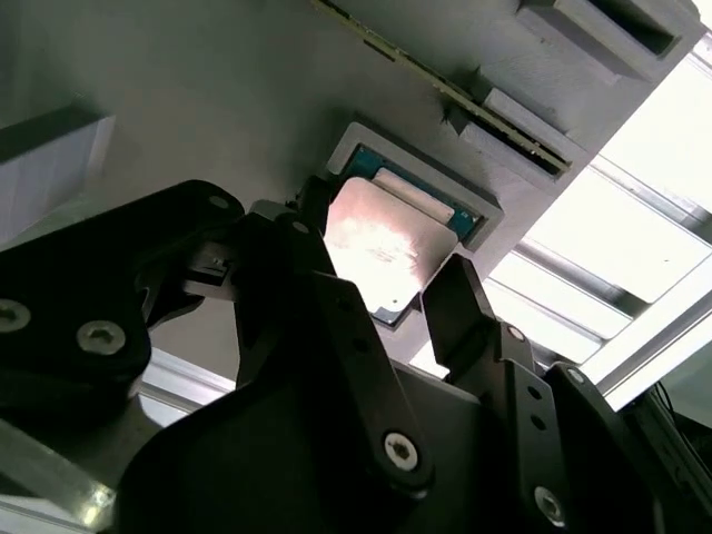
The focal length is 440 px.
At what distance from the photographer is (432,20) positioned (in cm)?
12.5

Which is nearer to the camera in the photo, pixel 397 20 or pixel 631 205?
pixel 397 20

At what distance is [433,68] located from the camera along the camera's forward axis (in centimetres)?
13.1

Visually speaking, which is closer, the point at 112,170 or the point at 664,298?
the point at 112,170

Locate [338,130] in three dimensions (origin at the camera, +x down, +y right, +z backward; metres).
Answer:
(-0.043, -0.005, -0.143)

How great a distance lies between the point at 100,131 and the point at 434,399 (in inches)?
5.27

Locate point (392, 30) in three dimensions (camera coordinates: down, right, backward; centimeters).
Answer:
(-6.8, 1.1, -12.7)

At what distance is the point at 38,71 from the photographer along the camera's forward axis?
0.452 ft

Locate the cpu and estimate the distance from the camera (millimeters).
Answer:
(384, 238), 144 millimeters

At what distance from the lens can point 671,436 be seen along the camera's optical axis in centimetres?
100.1

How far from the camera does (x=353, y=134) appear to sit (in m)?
0.131

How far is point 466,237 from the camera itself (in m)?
0.148

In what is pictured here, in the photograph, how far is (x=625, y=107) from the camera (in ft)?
0.440

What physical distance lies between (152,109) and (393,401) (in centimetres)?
12.4

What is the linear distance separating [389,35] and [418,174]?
41mm

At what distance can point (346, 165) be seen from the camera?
0.136m

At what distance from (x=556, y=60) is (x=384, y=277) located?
0.084m
